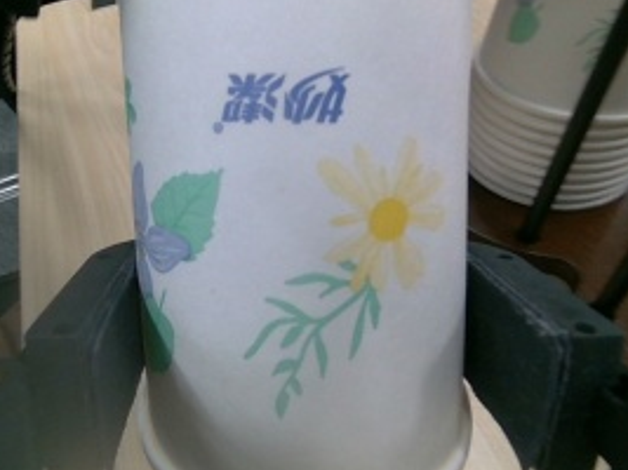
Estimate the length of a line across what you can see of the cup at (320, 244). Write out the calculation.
Actual size ~ 4.4 cm
Opposite edges: (137, 244), (464, 244)
Size in pixels = 464 - 137 = 327 px
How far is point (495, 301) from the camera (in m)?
0.07
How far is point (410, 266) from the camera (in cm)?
6.1
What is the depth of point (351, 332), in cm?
6.1
